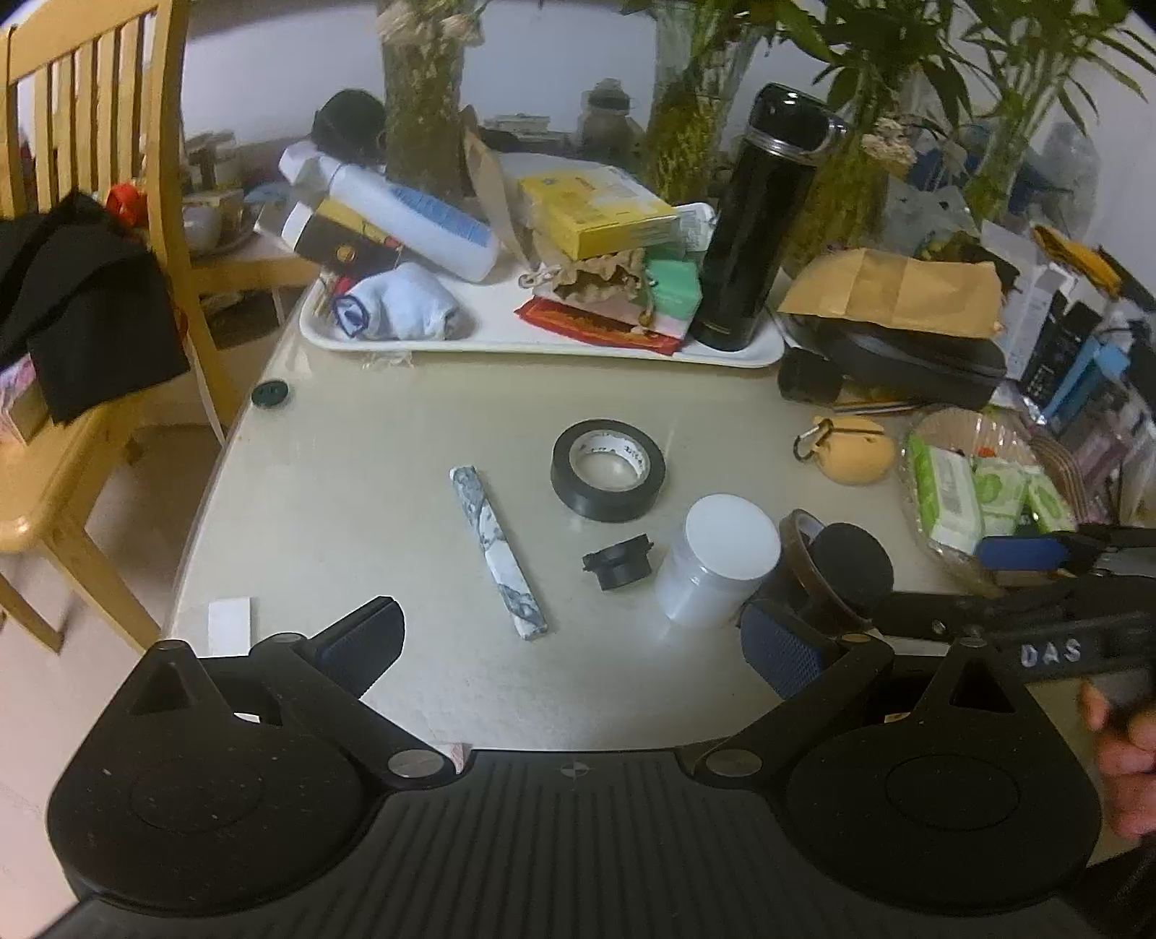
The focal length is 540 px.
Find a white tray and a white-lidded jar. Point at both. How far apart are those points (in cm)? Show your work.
White tray: pixel (495, 331), depth ≈ 42.6 cm
White-lidded jar: pixel (724, 552), depth ≈ 25.2 cm
Gap in the image plane ≈ 20.9 cm
Depth gap = 42.6 - 25.2 = 17.4 cm
Total distance = sqrt(gap in the image plane^2 + depth gap^2) = sqrt(20.9^2 + 17.4^2) = 27.2 cm
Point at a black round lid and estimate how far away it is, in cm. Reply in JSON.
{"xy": [788, 115], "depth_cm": 29.2}
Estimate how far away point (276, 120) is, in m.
0.749
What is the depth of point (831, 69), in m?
0.461
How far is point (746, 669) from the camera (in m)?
0.278
